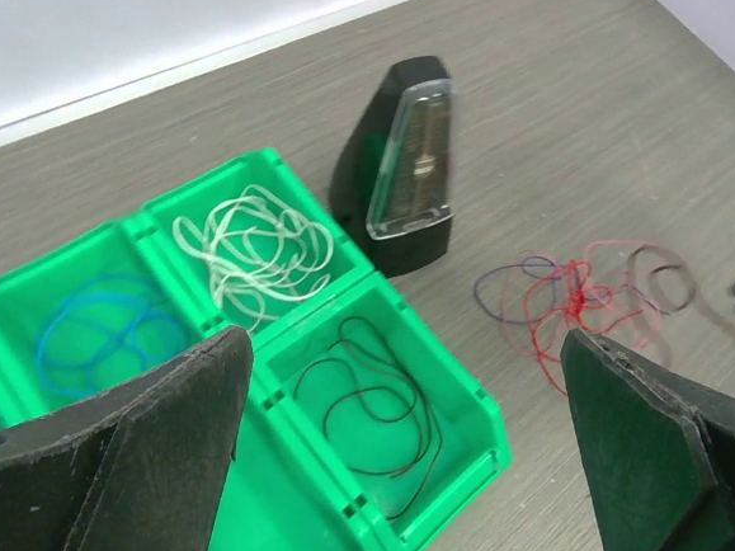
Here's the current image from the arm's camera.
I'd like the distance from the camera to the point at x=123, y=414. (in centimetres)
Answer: 9.1 cm
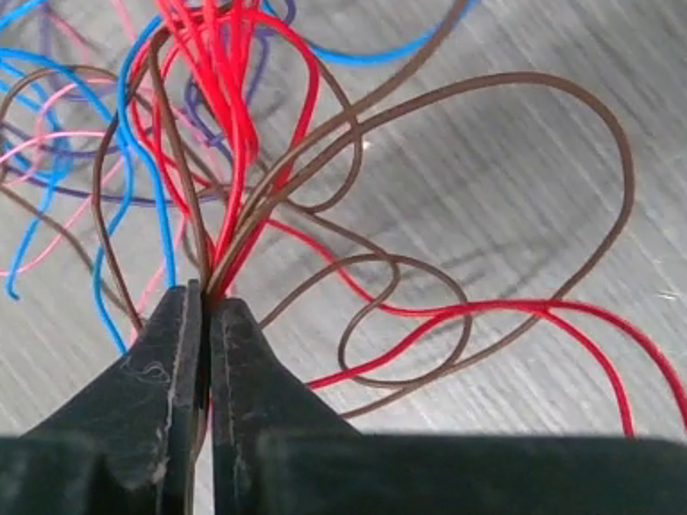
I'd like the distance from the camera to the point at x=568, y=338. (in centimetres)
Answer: 22.3 cm
